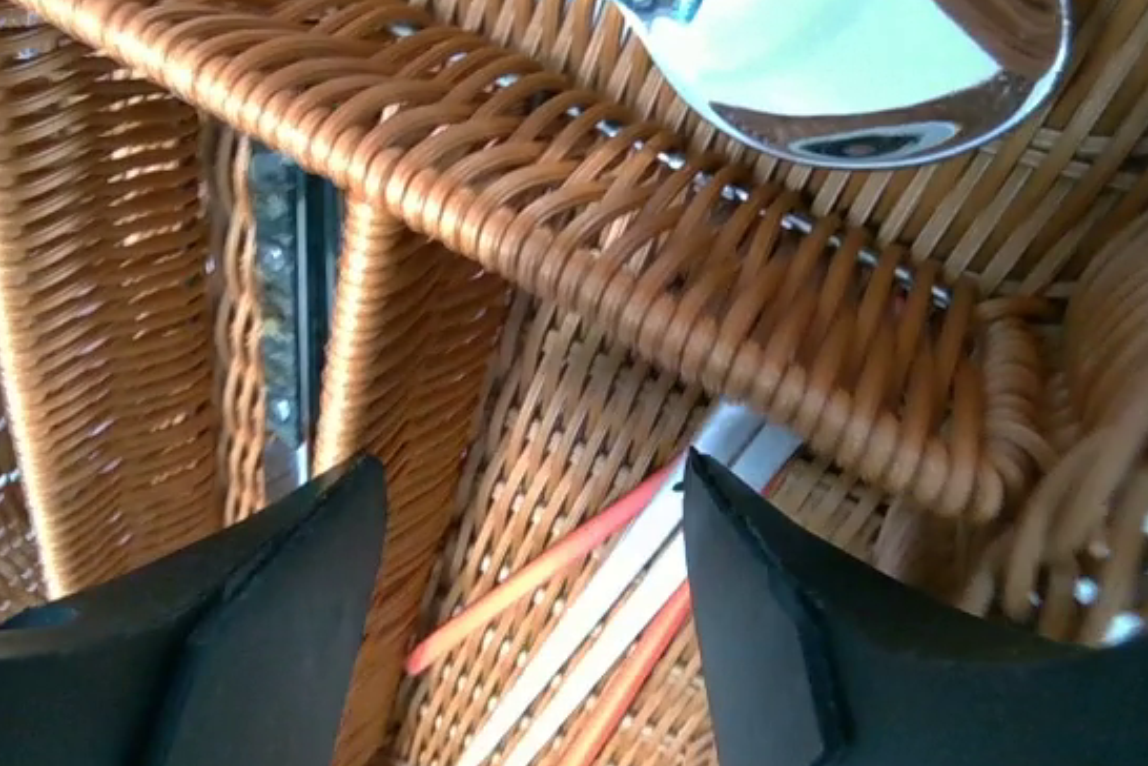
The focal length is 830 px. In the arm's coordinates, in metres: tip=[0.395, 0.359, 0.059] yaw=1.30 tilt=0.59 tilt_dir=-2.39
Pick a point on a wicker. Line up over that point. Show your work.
Wicker: at (991, 331)
Where the gripper would land: (619, 386)
Error right in the picture ~ 0.064 m
Error up in the picture ~ 0.038 m
Picture right, in the arm's axes = (cos(yaw), sin(yaw)) = (cos(1.30), sin(1.30)) = (0.267, 0.964)
Picture up, in the arm's axes = (-sin(yaw), cos(yaw)) = (-0.964, 0.267)
Move = error right * picture right + error up * picture up = 0.064 * (0.267, 0.964) + 0.038 * (-0.964, 0.267) = (-0.020, 0.072) m
Target = tip + move = (0.395, 0.359) + (-0.020, 0.072) = (0.375, 0.431) m
Distance to move = sqrt((-0.020)**2 + 0.072**2) = 0.075 m
Lined up to begin with (within 0.02 m)? 0.075 >= 0.02, so no
